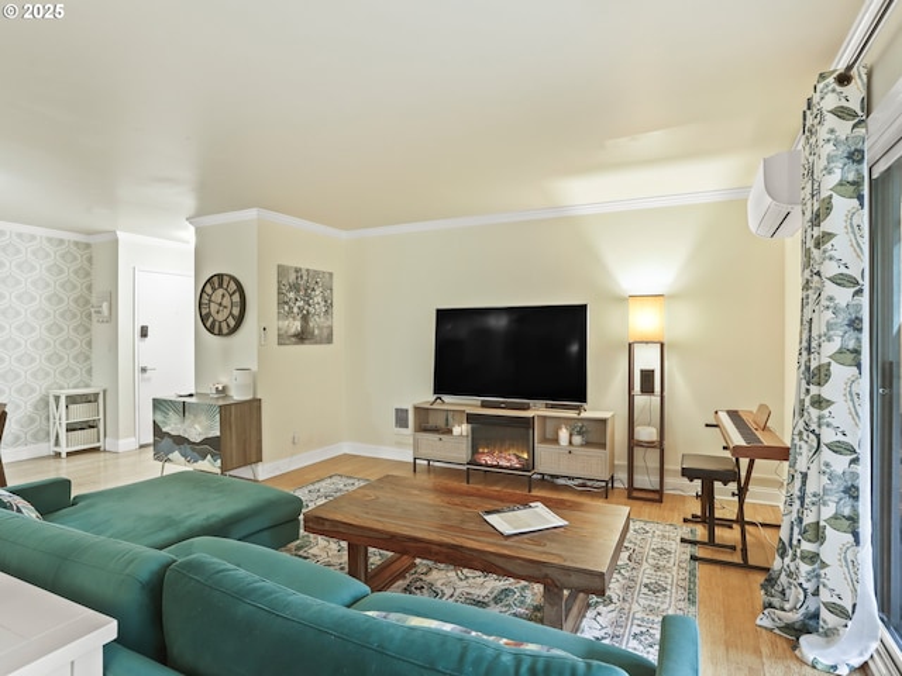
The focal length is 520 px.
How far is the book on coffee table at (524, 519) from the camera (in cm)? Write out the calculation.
Edges: (480, 513), (568, 524)
Actual span ≈ 40.4 cm
Span in the image = √((568 - 480)² + (524 - 513)²) = 89 px
Distance from the camera = focal length × actual span / span in the image = 520 × 40.4 / 89 = 236.0 cm
